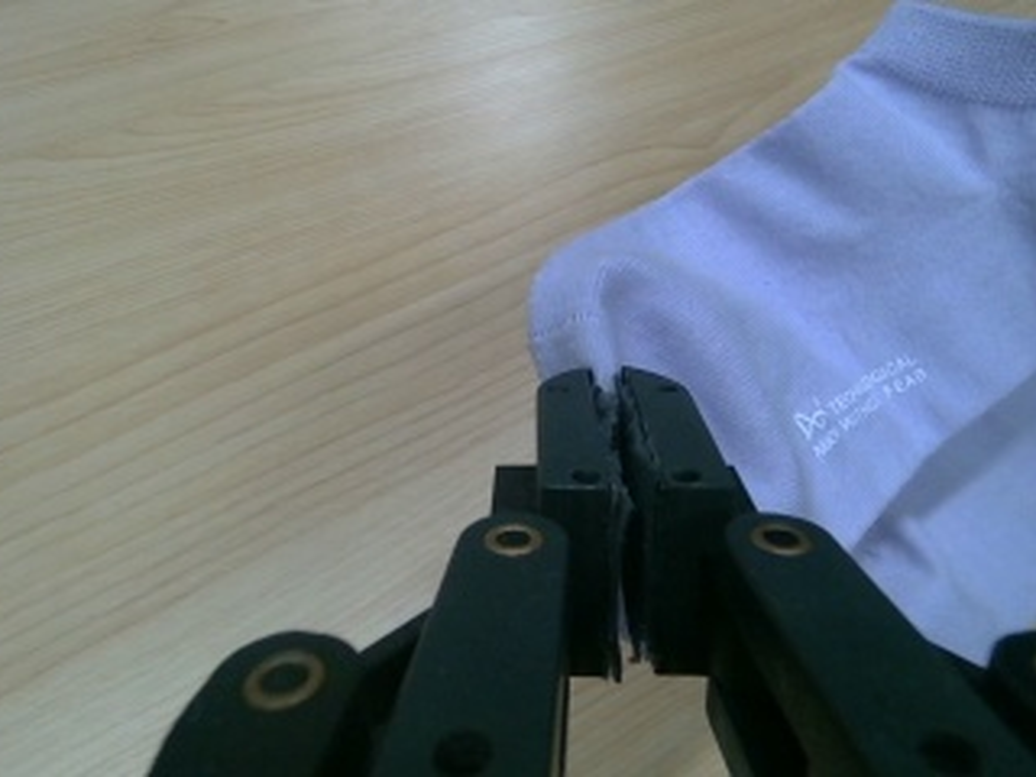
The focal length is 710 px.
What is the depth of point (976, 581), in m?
0.189
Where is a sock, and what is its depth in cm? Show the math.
Pixel: (950, 221)
Edge pixels: (788, 117), (993, 399)
Span in the image = √((993 − 788)² + (399 − 117)²) = 349 px
Real span ≈ 7.5 cm
Depth = focal length × real span / span in the image = 710 × 7.5 / 349 = 15.3 cm
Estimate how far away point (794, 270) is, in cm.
14.9
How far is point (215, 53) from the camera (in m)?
0.283
